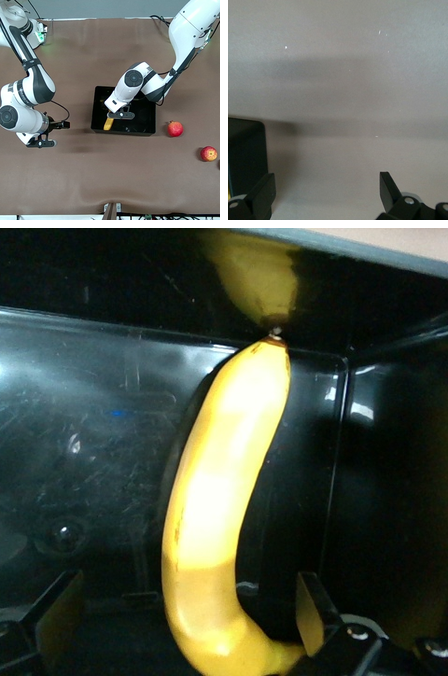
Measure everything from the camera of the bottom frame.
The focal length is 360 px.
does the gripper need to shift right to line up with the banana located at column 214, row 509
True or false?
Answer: true
